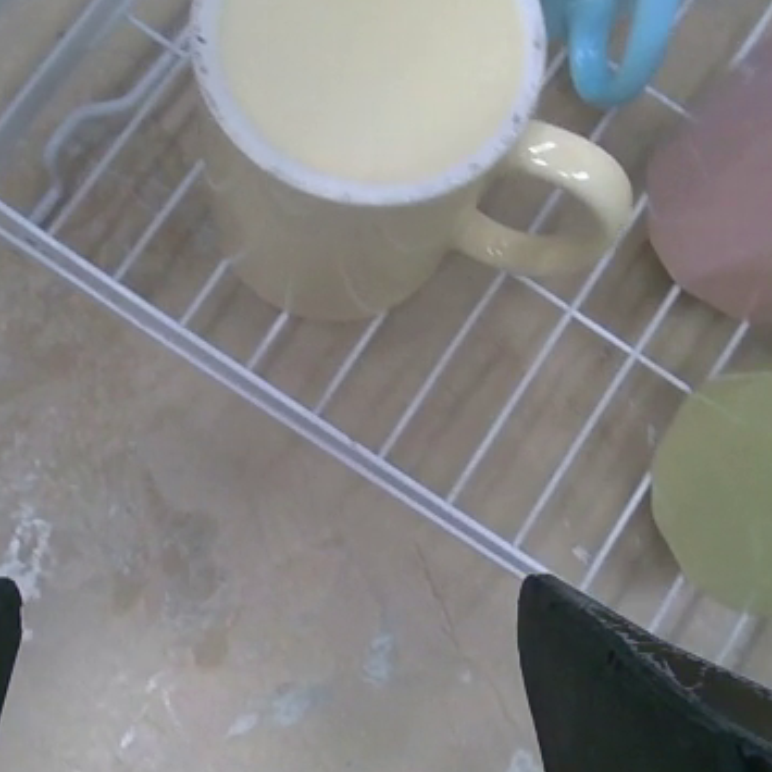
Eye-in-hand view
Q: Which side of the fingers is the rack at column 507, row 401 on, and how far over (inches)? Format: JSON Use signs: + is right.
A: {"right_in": 3.3}
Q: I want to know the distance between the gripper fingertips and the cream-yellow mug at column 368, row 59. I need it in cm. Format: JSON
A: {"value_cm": 12.2}
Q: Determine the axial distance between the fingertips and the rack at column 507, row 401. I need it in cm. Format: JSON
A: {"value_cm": 15.5}
